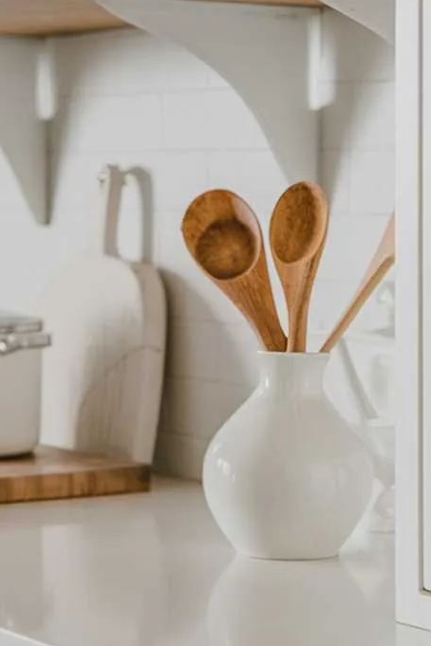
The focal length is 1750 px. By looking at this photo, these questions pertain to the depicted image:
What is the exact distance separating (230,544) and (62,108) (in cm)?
91

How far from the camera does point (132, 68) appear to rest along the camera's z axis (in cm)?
240

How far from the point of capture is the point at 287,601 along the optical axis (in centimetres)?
160

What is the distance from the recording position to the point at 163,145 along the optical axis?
7.72ft

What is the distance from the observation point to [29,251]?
2633mm

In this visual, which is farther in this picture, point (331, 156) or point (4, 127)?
point (4, 127)

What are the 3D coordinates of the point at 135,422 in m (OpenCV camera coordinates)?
(-0.11, 0.13, 2.33)

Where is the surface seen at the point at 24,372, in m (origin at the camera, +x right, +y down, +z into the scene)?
(-0.25, 0.06, 2.30)

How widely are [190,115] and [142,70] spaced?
122mm

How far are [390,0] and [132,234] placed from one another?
729mm

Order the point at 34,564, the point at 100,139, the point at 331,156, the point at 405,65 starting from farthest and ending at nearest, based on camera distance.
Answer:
1. the point at 100,139
2. the point at 331,156
3. the point at 34,564
4. the point at 405,65

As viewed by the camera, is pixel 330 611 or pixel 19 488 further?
pixel 19 488

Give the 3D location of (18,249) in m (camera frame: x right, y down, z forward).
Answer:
(-0.30, -0.11, 2.66)

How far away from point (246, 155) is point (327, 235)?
0.19m

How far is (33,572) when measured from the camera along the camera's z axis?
1722 mm

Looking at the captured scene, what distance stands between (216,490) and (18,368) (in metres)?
0.58

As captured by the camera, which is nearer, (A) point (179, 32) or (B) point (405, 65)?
(B) point (405, 65)

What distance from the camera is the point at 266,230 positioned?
7.19 feet

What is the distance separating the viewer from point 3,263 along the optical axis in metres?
2.69

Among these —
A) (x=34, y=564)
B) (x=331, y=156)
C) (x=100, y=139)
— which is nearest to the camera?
(x=34, y=564)

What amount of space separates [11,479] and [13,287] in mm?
589

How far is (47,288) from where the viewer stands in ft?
8.22

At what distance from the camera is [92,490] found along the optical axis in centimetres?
219
